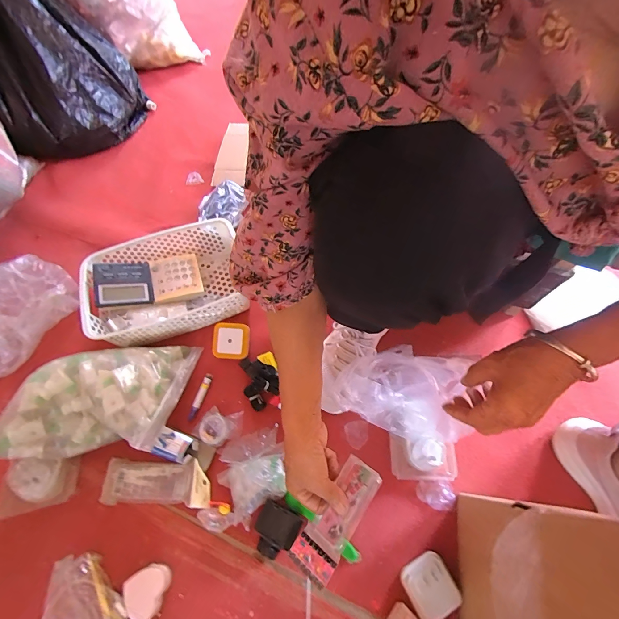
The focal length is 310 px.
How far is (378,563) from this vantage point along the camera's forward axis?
1.466 ft

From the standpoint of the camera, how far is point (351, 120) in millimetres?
152

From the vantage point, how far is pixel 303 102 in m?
0.153

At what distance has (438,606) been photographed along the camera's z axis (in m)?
0.407

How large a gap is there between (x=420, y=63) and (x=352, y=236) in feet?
1.126

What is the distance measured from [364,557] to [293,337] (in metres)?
0.355

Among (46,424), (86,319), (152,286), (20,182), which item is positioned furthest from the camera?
(20,182)

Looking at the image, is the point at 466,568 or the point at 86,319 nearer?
the point at 466,568

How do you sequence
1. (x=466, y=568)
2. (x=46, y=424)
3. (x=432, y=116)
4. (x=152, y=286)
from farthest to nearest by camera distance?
(x=152, y=286) → (x=46, y=424) → (x=466, y=568) → (x=432, y=116)

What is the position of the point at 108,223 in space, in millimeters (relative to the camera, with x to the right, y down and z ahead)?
(-487, -207, 752)

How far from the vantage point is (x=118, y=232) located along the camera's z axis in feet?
2.475

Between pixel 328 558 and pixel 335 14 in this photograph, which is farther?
pixel 328 558

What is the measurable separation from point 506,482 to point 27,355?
866 mm

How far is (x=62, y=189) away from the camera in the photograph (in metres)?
0.782

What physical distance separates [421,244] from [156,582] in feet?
1.978

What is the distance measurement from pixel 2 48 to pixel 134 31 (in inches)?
15.05

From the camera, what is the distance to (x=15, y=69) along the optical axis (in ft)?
2.638

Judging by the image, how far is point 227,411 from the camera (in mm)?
542

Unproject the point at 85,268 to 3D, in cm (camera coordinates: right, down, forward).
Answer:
(-41.3, -7.6, 57.3)

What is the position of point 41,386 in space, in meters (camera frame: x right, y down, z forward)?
(-0.404, 0.115, 0.467)

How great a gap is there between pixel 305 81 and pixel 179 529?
60.3 centimetres

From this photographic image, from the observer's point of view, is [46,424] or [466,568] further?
[46,424]

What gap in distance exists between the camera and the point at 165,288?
60.7 cm
